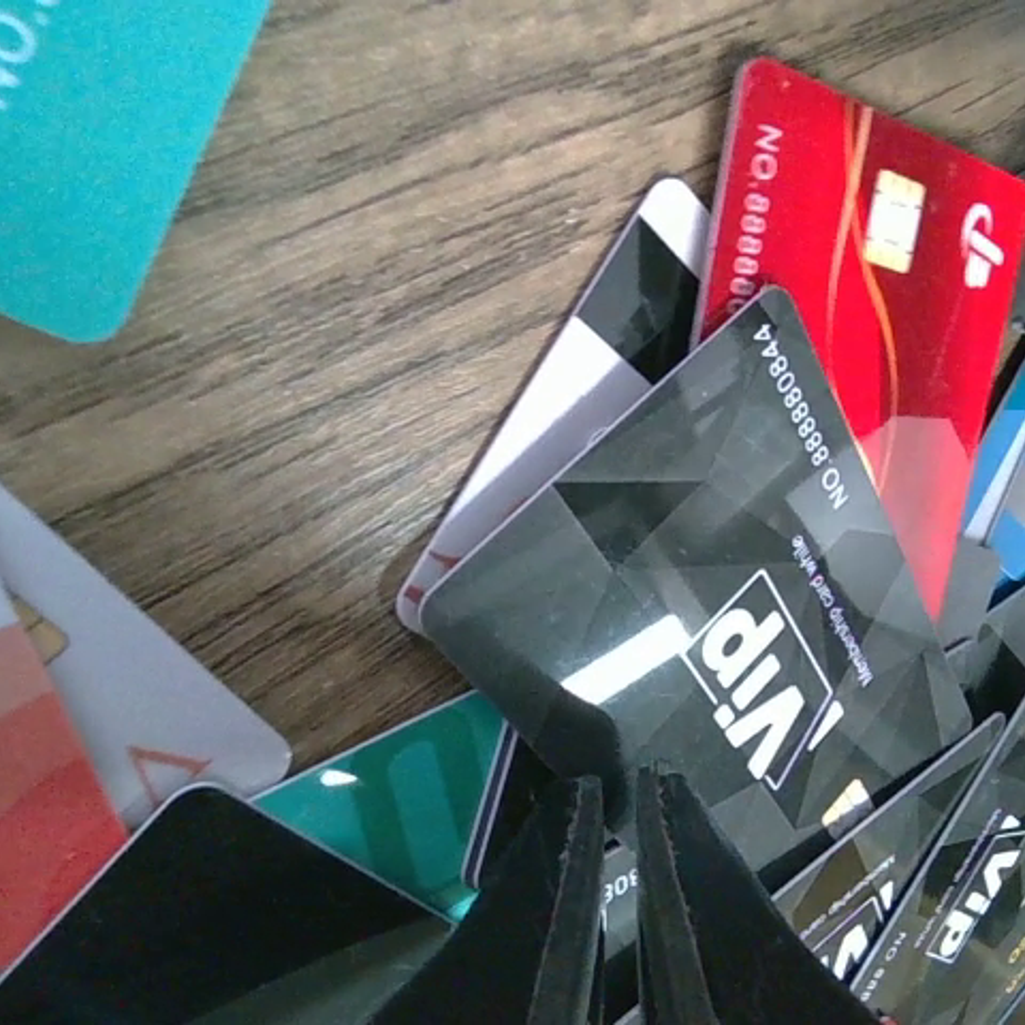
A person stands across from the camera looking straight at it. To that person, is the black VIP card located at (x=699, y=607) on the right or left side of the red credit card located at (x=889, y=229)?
right

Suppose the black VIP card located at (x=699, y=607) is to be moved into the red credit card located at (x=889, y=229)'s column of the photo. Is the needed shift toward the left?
no

